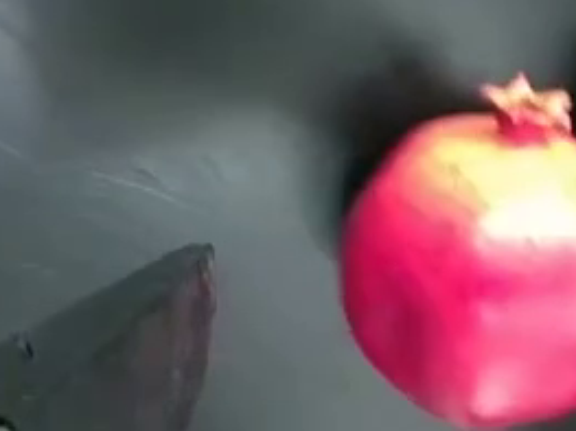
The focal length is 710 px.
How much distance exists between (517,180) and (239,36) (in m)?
0.090

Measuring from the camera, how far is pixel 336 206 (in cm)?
22.5

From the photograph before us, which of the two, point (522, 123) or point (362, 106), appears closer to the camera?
point (522, 123)

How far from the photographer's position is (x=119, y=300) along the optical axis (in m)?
0.090

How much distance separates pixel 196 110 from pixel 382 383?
0.112 metres

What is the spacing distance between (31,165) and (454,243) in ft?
0.401

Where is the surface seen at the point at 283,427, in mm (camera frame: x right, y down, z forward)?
(0, 71, 251)

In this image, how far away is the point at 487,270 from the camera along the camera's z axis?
0.542 feet

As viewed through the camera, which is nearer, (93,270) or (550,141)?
(550,141)

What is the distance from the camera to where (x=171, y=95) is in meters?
0.210

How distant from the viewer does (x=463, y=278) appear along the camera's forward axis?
0.167 m

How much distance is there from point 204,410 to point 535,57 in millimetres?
157

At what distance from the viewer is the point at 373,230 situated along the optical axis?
7.21 inches

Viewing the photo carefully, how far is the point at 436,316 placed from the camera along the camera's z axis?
6.73 inches

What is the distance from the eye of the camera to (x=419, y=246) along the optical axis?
173 mm

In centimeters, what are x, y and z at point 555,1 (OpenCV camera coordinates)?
(8.3, -6.7, 20.7)

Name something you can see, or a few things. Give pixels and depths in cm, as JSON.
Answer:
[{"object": "pomegranate", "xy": [489, 307], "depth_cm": 16.6}]

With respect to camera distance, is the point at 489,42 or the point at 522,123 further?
the point at 489,42
